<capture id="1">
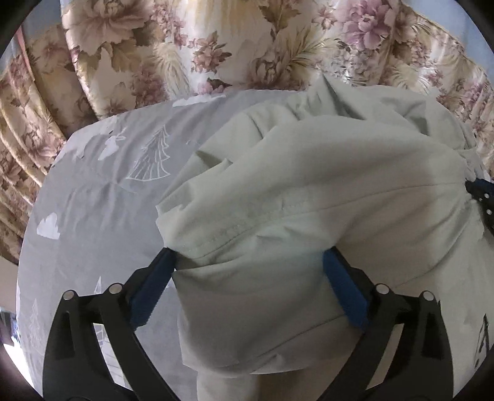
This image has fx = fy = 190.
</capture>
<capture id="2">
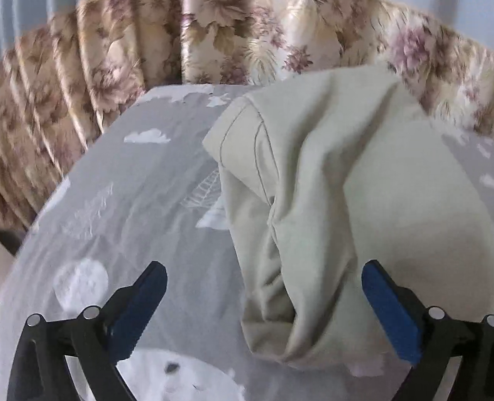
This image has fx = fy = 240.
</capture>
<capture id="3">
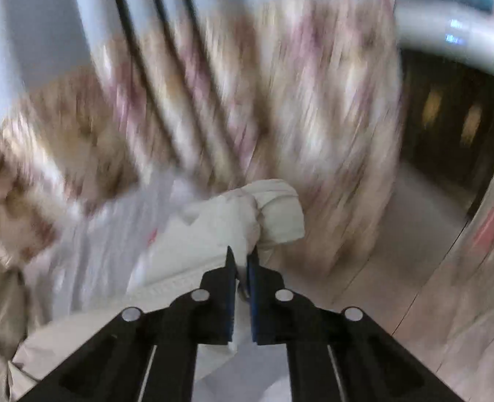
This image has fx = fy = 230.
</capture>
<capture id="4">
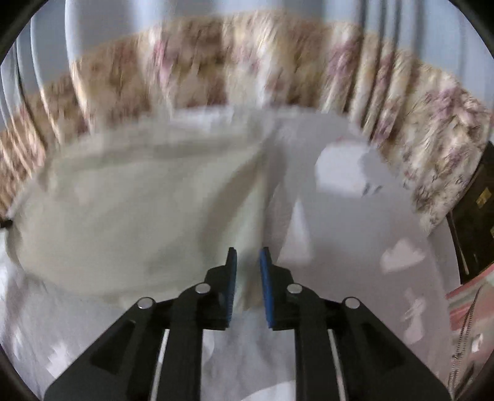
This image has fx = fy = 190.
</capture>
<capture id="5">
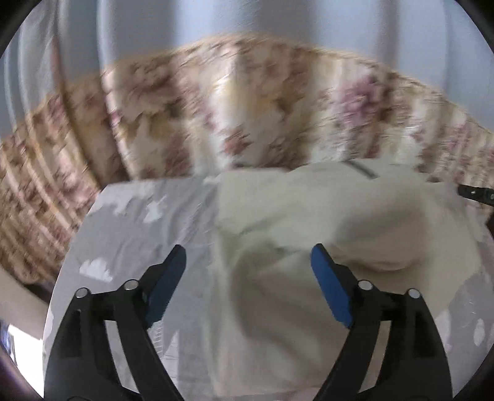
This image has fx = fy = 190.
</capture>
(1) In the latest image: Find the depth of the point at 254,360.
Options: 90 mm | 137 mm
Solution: 137 mm
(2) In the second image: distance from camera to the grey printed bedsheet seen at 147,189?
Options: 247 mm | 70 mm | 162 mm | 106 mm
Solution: 247 mm
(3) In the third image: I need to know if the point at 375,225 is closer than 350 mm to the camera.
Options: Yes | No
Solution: No
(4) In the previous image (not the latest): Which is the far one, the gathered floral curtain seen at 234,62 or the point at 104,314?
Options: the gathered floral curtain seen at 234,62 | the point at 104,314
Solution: the gathered floral curtain seen at 234,62
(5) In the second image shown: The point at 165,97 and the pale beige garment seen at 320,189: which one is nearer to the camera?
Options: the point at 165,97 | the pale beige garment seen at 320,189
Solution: the pale beige garment seen at 320,189
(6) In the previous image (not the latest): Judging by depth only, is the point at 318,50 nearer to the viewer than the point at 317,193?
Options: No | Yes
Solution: No
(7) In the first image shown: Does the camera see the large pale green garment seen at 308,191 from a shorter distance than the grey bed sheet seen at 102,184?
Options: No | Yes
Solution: Yes
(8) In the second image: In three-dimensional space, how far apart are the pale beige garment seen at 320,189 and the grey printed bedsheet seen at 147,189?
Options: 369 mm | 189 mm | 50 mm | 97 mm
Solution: 189 mm
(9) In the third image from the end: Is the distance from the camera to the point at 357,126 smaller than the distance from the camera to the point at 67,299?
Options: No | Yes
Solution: No
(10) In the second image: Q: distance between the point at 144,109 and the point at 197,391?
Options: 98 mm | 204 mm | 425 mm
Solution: 425 mm
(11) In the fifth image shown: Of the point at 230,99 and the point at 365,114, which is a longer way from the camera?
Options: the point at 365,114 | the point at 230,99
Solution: the point at 365,114
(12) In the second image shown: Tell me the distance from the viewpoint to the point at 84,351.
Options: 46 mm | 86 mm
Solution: 46 mm
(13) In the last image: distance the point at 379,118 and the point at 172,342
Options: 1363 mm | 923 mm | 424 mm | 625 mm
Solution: 625 mm
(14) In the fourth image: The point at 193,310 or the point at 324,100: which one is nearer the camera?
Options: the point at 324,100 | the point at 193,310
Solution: the point at 193,310
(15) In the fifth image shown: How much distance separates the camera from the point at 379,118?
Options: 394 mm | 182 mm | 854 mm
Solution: 394 mm
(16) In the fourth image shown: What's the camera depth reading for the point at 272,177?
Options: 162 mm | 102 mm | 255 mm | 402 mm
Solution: 255 mm
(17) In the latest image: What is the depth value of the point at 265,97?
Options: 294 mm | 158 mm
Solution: 294 mm
